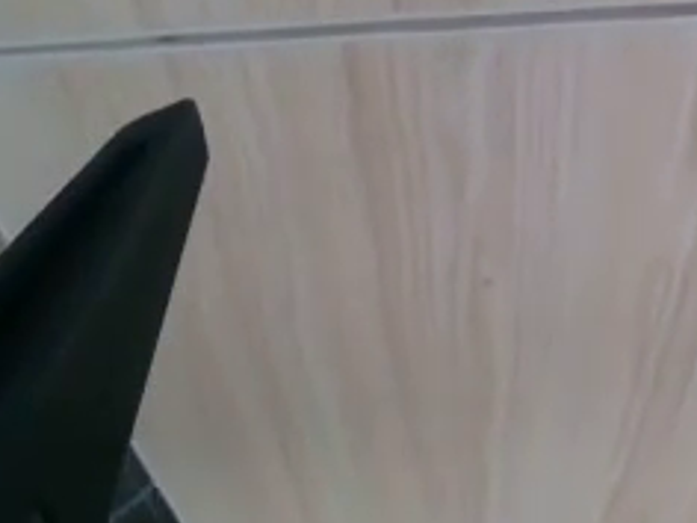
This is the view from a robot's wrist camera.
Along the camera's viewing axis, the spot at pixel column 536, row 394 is 0.598 m out.
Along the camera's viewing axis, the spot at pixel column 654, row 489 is 0.718 m out.
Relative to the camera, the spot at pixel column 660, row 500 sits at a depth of 0.734 m.
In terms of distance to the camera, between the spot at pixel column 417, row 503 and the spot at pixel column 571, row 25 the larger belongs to the spot at pixel column 417, row 503.
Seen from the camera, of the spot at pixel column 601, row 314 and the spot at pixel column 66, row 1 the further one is the spot at pixel column 601, row 314.
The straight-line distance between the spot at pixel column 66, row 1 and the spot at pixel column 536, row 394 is 0.370 m.
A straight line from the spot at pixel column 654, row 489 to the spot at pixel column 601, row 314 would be 0.259 m long.
